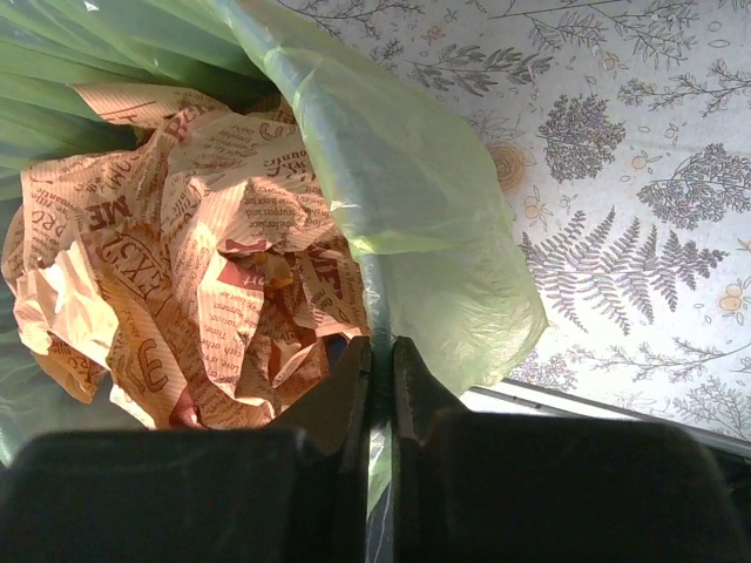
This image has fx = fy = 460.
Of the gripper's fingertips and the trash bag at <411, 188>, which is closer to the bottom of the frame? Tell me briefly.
The gripper's fingertips are closer to the bottom edge than the trash bag at <411, 188>.
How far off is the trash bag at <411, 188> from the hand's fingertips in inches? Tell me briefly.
The trash bag at <411, 188> is 2.0in away.
